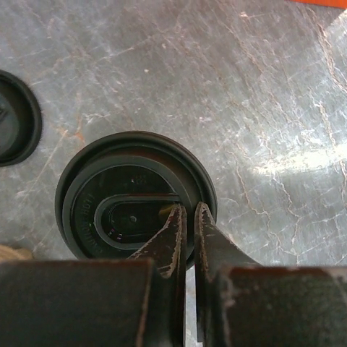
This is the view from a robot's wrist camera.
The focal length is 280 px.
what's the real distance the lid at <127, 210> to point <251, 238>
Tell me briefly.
Somewhere around 16.2 cm.
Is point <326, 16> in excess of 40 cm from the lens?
no
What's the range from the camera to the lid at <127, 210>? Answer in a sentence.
Its depth is about 15.6 cm.
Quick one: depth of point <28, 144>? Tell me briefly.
Depth: 27.1 cm.
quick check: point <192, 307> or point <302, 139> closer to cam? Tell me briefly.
Point <192, 307>, I think.
